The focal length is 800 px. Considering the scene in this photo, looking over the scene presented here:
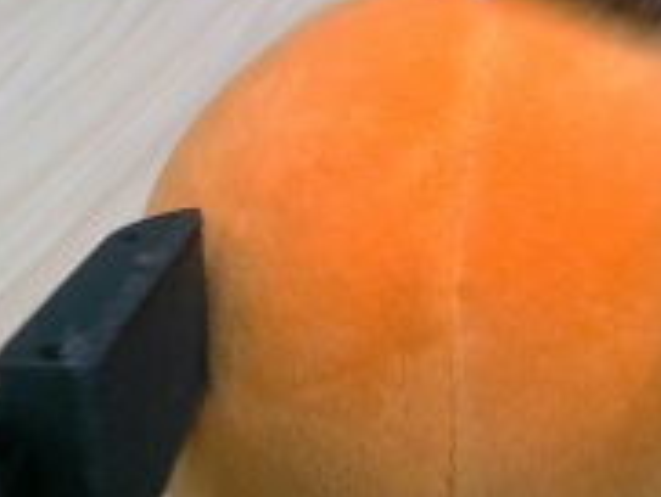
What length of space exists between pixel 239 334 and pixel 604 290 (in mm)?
42

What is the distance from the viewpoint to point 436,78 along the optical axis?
0.093 m

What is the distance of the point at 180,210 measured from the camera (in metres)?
0.098

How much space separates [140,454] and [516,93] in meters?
0.057

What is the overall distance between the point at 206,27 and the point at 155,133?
0.059m

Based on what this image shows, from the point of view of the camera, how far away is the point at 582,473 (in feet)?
0.271

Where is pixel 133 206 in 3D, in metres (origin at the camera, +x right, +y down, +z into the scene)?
(-0.060, -0.013, 0.249)

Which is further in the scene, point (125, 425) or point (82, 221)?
point (82, 221)

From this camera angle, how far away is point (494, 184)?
0.288ft

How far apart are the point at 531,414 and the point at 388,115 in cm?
3.8

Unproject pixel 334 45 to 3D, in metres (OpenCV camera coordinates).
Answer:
(0.001, -0.026, 0.100)

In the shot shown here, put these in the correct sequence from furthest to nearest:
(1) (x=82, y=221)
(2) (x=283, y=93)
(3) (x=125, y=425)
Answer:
(1) (x=82, y=221)
(2) (x=283, y=93)
(3) (x=125, y=425)

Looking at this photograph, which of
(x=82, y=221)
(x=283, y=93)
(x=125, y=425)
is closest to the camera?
(x=125, y=425)

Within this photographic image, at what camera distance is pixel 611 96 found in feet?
0.349

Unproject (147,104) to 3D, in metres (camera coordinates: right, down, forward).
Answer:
(-0.063, -0.051, 0.281)

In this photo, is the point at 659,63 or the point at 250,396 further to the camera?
the point at 659,63

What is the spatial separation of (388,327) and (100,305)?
0.030 m

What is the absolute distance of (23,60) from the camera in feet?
1.025

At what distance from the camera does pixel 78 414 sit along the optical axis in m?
0.067

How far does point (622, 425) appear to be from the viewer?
83 millimetres

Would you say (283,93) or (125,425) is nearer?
(125,425)

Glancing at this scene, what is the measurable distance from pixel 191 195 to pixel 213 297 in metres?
0.014

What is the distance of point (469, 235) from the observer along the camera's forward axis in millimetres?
87
